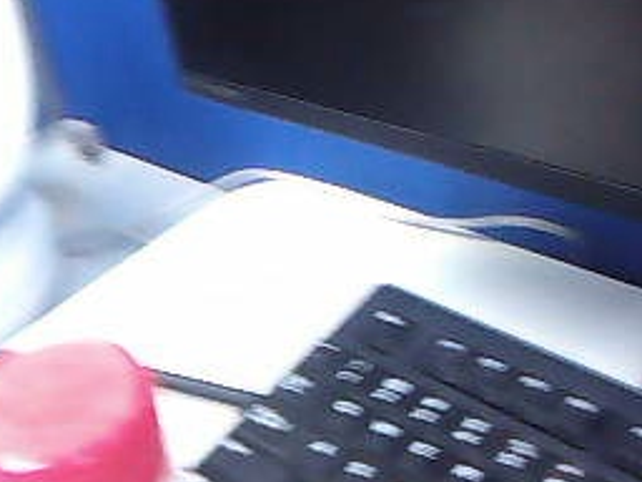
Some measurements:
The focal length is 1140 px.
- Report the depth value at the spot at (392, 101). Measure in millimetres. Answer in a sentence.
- The spot at (392, 101) appears at a camera distance of 390 mm.
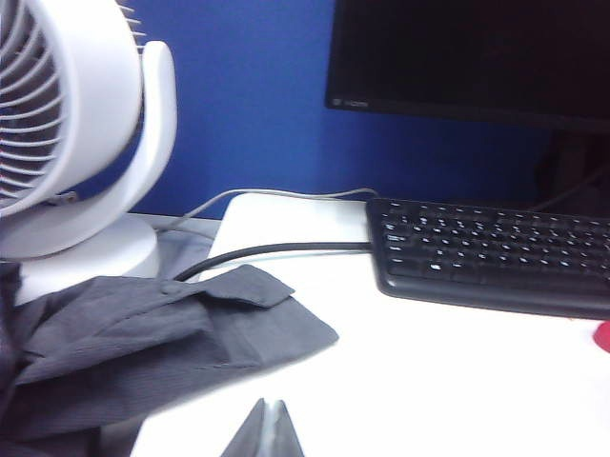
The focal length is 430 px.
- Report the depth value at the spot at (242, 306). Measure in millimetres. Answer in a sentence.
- The spot at (242, 306) appears at a camera distance of 296 mm.
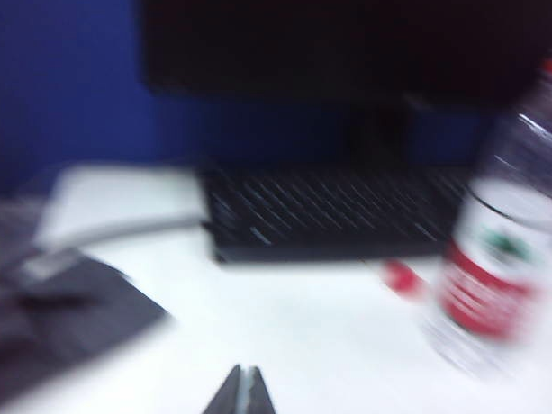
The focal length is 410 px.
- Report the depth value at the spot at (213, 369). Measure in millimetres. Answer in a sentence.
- The spot at (213, 369) appears at a camera distance of 274 mm.
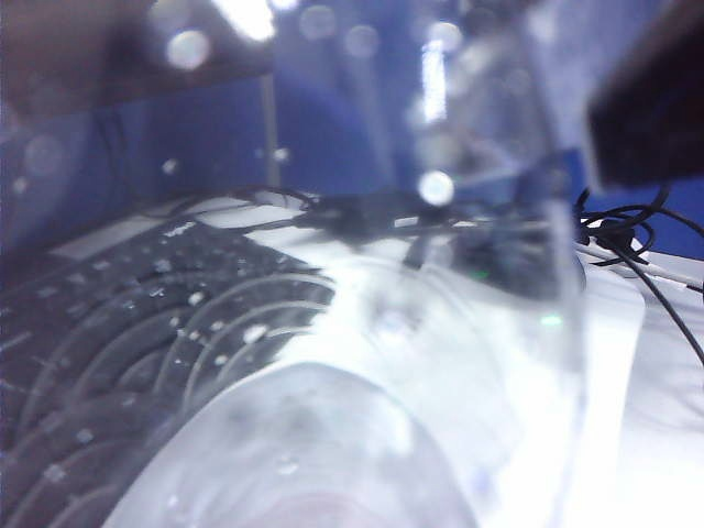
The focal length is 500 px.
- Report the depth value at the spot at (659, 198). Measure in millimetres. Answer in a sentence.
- The spot at (659, 198) appears at a camera distance of 369 mm.
